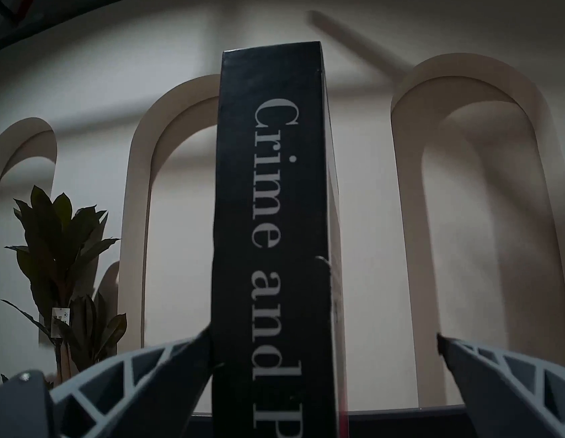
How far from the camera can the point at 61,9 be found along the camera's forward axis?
2.176 meters

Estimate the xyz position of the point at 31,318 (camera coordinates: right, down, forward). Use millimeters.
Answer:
(-1118, 417, 1360)

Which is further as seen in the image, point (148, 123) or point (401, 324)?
point (148, 123)

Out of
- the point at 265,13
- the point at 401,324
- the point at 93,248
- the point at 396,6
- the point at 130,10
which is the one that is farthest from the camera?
the point at 130,10

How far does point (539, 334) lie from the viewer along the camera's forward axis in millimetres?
1228

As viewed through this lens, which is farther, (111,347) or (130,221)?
(130,221)

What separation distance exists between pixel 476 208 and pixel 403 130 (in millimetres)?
543

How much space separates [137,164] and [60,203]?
504 mm

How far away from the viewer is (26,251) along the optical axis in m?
1.314

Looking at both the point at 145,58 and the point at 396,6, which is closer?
the point at 396,6

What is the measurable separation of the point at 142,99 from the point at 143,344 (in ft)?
4.125

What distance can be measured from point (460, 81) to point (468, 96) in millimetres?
104

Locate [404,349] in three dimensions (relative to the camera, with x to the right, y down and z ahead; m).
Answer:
(0.467, 0.508, 1.181)

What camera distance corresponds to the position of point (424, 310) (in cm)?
137.8

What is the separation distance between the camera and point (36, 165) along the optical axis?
2094 mm

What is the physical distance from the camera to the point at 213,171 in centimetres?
179.6

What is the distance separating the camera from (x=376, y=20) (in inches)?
64.37

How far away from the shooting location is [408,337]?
46.86 inches

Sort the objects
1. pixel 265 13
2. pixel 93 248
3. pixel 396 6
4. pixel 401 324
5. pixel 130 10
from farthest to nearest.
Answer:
pixel 130 10, pixel 265 13, pixel 396 6, pixel 93 248, pixel 401 324

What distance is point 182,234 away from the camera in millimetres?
1732

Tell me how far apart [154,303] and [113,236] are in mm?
384

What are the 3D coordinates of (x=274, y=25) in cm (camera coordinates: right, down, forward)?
(-6.0, -103.6, 174.8)

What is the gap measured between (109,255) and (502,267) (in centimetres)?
185.1
